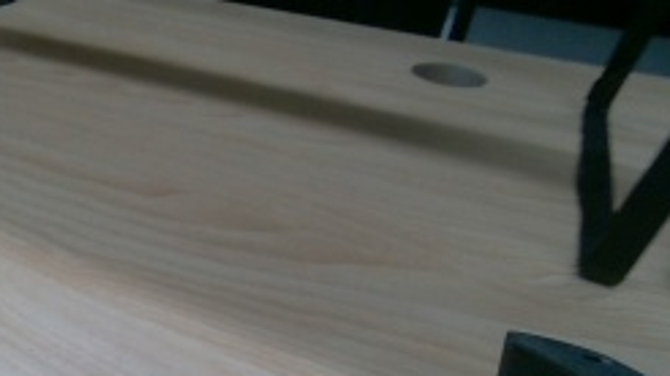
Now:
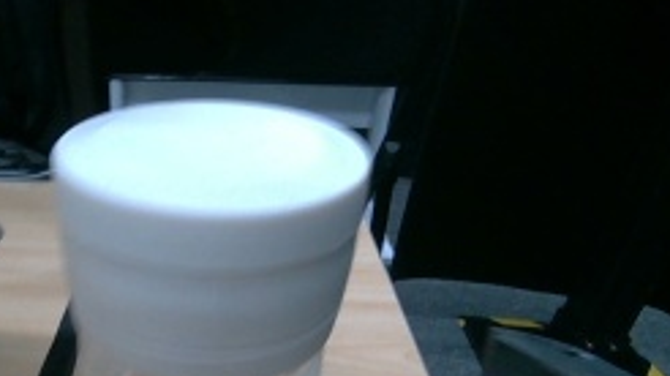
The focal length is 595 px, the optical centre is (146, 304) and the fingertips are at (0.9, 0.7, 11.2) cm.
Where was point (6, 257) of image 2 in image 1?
[500, 95]
